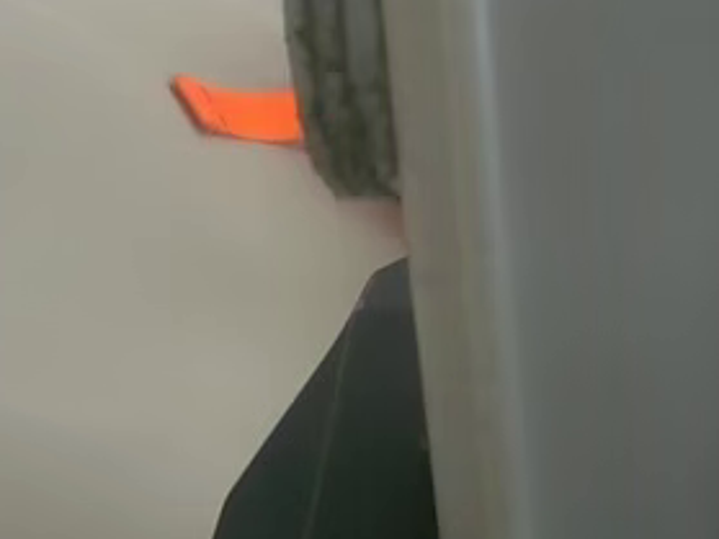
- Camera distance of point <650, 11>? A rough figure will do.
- About 0.05 m.
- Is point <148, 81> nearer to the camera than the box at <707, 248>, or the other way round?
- It looks like the box at <707, 248> is nearer.
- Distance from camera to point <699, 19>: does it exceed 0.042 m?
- Yes.
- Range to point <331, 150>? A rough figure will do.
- Point <331, 150> sits about 0.06 m away.
